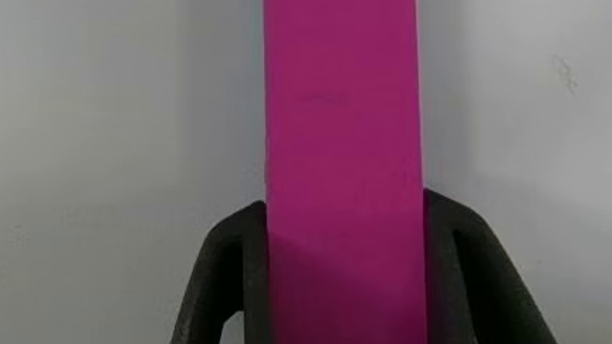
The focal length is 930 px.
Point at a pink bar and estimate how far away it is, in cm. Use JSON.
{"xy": [342, 113], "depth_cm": 11.8}
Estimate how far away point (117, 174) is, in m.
0.131
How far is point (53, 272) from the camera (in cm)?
12.9
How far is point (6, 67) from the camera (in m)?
0.132
